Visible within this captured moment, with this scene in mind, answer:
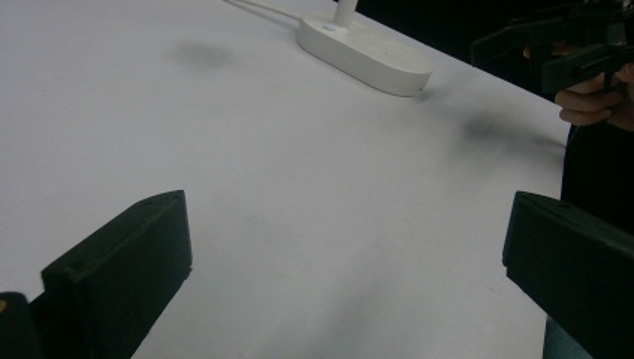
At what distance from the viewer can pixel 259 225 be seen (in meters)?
0.187

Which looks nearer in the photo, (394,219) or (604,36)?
(394,219)

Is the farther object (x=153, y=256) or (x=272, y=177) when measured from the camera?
(x=272, y=177)

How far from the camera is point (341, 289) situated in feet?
0.557

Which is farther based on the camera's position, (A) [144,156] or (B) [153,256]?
(A) [144,156]

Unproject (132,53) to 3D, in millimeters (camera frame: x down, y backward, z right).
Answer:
(-114, -290, -166)

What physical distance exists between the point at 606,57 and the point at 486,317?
0.701ft

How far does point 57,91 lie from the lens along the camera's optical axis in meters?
0.225

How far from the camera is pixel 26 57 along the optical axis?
245 mm

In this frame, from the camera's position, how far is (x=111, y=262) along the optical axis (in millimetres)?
60

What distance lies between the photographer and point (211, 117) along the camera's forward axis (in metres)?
0.250

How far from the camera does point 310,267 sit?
17.5 centimetres

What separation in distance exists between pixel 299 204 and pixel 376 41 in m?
0.278

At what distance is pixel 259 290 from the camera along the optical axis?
0.158 meters

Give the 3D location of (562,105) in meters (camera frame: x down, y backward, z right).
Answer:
(-0.075, -0.325, 0.248)

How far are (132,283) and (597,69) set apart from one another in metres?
0.319

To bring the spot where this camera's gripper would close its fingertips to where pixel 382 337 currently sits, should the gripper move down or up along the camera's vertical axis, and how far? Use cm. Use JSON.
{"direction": "down", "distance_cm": 6.9}

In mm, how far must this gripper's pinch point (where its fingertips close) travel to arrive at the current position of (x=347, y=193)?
113

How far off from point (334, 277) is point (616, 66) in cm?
26.5

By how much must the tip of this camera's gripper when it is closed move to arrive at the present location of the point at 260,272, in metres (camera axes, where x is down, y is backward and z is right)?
(0.040, -0.051, -0.038)

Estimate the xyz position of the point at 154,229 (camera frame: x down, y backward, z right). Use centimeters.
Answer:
(1.1, -7.1, -3.6)

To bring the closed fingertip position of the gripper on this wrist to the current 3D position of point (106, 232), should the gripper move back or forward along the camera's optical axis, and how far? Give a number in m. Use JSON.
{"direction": "back", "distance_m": 0.048}

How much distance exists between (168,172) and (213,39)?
0.709 ft

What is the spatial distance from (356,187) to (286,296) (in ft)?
0.331

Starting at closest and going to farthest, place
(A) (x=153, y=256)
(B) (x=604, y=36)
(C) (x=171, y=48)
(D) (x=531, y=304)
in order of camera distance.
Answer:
(A) (x=153, y=256) < (D) (x=531, y=304) < (B) (x=604, y=36) < (C) (x=171, y=48)

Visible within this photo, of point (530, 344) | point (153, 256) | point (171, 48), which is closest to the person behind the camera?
point (153, 256)

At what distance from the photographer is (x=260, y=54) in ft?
1.173
